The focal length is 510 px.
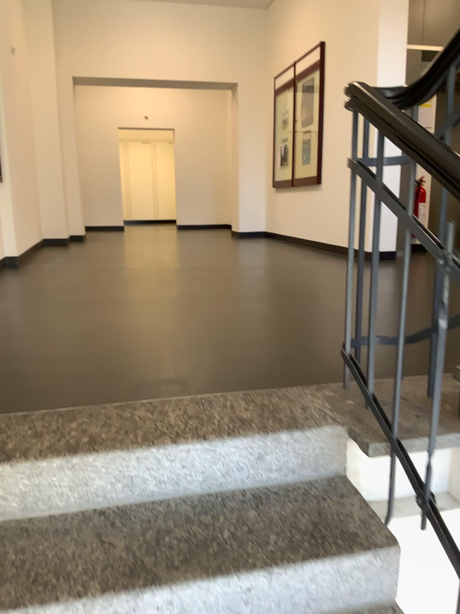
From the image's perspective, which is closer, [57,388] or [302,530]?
[302,530]

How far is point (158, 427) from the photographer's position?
4.82 feet

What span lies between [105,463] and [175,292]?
7.32ft

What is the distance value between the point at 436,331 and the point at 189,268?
3.50 meters

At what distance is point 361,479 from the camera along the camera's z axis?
58.1 inches

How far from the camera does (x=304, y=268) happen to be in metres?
4.48

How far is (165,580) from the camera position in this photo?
1.10 meters

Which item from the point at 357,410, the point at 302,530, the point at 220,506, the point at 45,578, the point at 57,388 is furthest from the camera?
the point at 57,388

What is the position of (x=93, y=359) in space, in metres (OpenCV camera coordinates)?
(-0.55, 0.24, 2.08)

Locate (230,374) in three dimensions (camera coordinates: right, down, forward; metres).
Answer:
(0.00, 0.27, 1.89)

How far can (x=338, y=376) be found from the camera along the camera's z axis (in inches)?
73.6

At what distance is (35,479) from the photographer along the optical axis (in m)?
1.29

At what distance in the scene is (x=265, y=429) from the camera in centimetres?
145

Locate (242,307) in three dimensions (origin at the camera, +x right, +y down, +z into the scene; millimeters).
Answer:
(77, 40, 3051)

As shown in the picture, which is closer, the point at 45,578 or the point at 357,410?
the point at 45,578

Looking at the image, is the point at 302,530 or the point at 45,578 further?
the point at 302,530

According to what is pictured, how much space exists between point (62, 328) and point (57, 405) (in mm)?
1035

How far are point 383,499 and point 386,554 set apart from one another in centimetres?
28

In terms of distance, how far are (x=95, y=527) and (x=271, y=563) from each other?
17.3 inches

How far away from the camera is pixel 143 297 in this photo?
3.36 meters

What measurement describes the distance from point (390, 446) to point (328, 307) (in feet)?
5.73

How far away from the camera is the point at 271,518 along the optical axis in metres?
1.30

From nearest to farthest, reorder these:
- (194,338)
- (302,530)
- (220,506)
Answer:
(302,530)
(220,506)
(194,338)
